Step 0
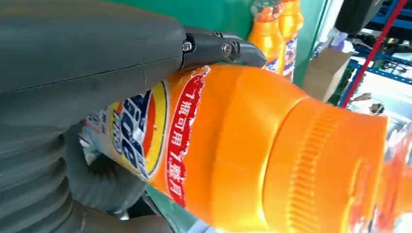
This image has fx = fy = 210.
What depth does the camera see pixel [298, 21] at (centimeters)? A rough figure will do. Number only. 47
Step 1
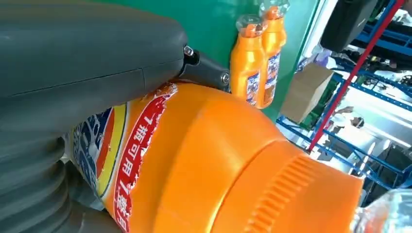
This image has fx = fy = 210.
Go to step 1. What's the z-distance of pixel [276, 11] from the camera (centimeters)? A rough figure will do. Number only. 45
